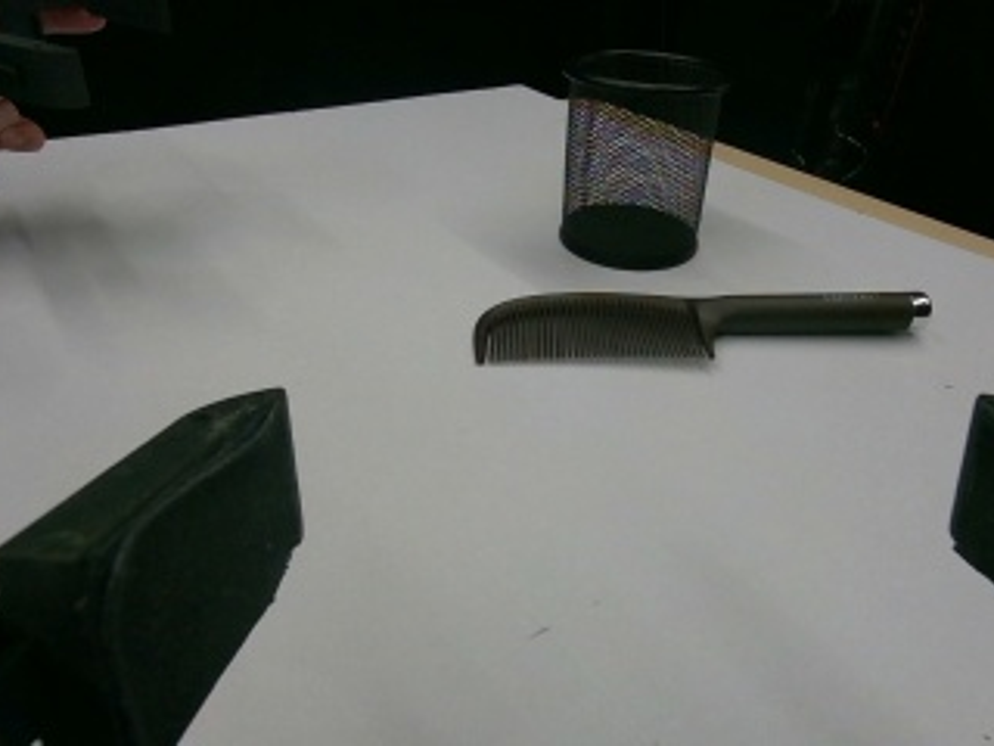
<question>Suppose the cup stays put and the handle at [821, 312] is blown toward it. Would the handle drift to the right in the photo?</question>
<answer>no</answer>
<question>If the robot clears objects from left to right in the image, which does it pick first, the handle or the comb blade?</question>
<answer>the comb blade</answer>
